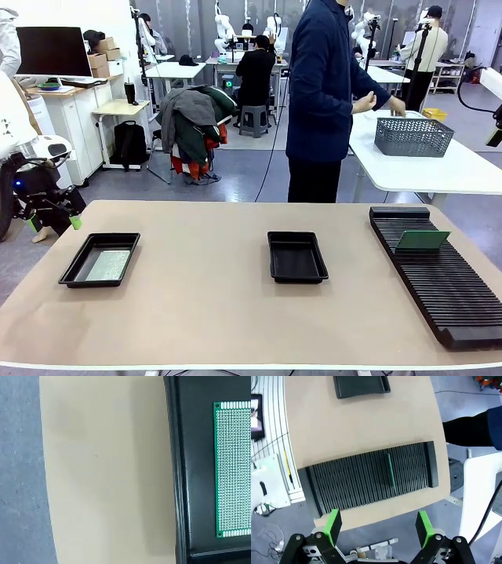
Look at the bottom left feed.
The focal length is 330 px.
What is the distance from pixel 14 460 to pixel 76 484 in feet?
3.25

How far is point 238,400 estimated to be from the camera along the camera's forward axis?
0.829 feet

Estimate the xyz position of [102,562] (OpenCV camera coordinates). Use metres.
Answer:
(-0.023, 0.086, 0.300)

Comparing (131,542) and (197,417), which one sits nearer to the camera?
(197,417)

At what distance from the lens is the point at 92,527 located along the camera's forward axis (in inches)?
11.46

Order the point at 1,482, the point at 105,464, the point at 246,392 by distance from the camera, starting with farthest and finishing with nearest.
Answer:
the point at 1,482 > the point at 105,464 > the point at 246,392

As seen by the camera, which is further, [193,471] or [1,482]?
[1,482]

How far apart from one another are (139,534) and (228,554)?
0.275 feet

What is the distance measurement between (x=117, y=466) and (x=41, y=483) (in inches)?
38.83

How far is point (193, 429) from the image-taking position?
0.857ft

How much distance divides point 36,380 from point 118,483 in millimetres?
949

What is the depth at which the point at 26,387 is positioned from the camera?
1124 mm

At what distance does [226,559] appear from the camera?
0.910 feet

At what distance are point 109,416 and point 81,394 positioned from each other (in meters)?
0.03

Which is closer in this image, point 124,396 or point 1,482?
point 124,396

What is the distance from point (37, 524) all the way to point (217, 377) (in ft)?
3.69

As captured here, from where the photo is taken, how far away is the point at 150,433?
0.27m

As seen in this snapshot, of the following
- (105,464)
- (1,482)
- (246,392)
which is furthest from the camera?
(1,482)

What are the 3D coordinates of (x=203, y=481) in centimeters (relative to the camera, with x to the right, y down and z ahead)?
(6.6, 1.0, 27.2)

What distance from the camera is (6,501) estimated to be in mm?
1242

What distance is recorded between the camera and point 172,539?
289mm

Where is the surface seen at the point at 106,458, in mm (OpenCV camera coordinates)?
(-16, -9, 274)

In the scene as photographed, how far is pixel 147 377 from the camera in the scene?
0.26 metres
